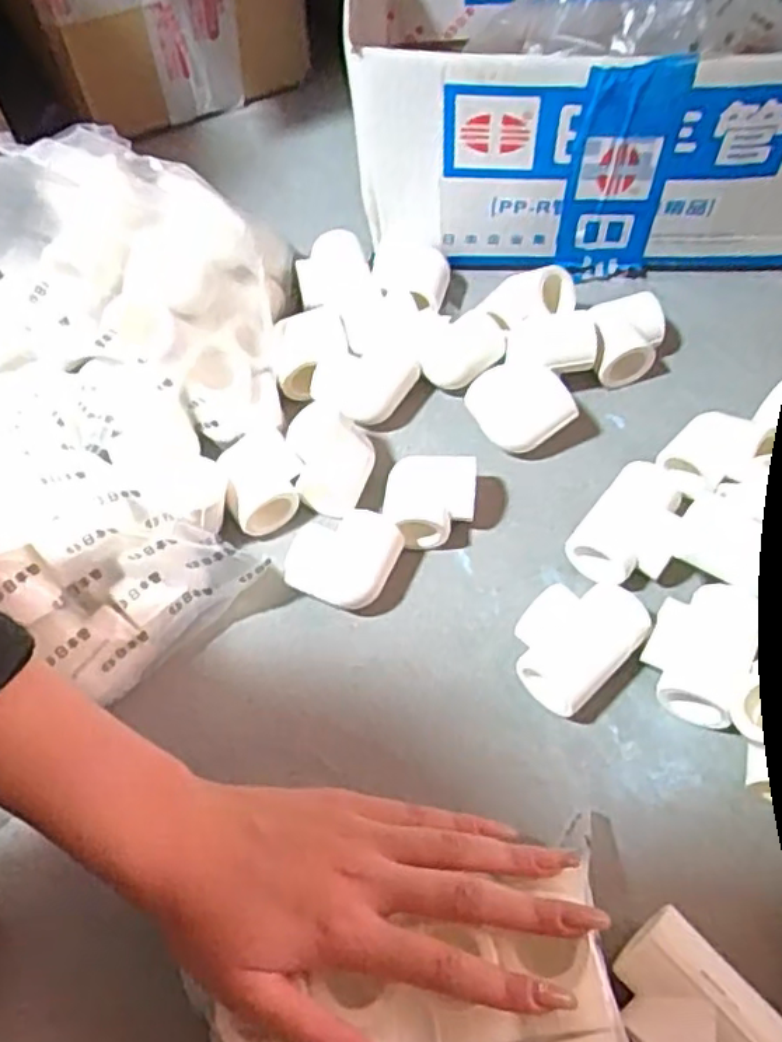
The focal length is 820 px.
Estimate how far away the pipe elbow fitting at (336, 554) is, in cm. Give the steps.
Edges: (371, 511), (327, 605)
Physical span ≈ 5.6 cm
Apparent span = √((371 − 327)² + (605 − 511)²) = 104 px
Depth = focal length × physical span / apparent span = 820 × 5.6 / 104 = 44.2 cm
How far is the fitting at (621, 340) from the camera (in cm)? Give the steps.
Edges: (626, 296), (626, 386)
Physical span ≈ 5.7 cm
Apparent span = 386 − 296 = 90 px
Depth = focal length × physical span / apparent span = 820 × 5.7 / 90 = 51.9 cm
